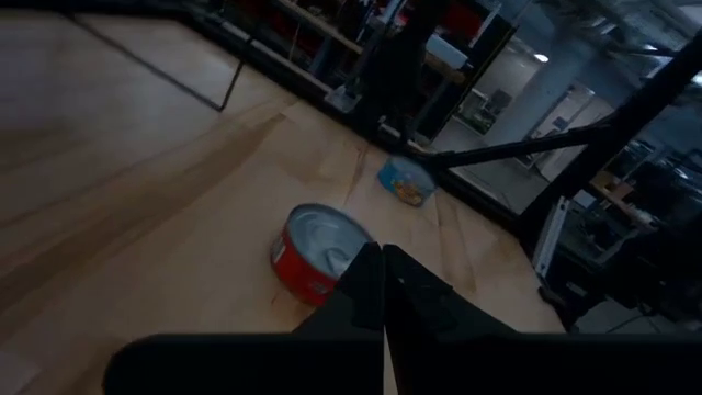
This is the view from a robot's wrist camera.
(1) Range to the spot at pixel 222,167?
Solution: 33.1 cm
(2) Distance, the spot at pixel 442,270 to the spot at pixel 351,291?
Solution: 35.4 cm
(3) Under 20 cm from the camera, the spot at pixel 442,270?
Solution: no
